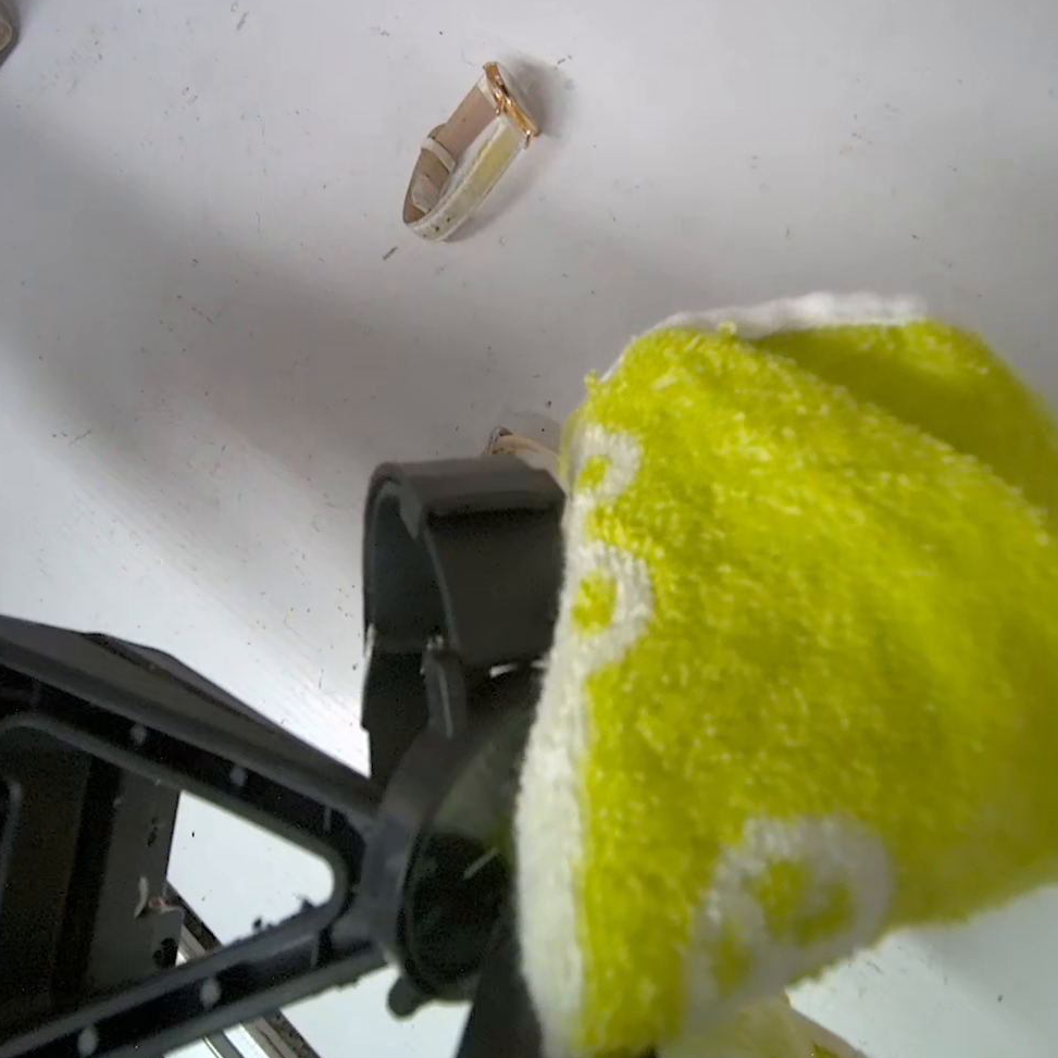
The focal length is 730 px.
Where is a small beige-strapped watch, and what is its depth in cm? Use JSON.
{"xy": [470, 150], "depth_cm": 30.9}
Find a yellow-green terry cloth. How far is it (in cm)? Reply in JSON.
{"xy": [731, 821], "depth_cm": 7.4}
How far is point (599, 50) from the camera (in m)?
0.322
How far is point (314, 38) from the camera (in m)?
0.367
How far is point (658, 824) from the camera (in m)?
0.073
